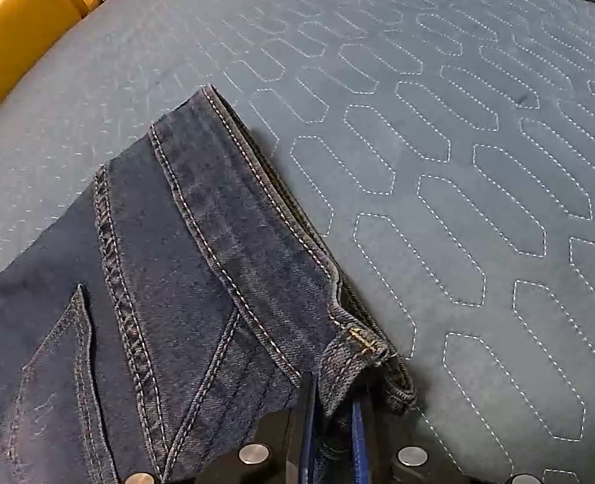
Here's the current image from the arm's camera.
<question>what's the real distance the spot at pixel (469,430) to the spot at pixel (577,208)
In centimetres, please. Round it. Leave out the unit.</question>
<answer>10</answer>
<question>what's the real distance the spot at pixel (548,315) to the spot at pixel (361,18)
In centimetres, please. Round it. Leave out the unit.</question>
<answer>25</answer>
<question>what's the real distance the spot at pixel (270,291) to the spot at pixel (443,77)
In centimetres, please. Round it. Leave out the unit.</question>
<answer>15</answer>
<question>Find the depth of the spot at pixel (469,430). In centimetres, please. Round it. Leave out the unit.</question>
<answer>10</answer>
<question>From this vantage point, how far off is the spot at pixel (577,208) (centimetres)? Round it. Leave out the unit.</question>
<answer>12</answer>
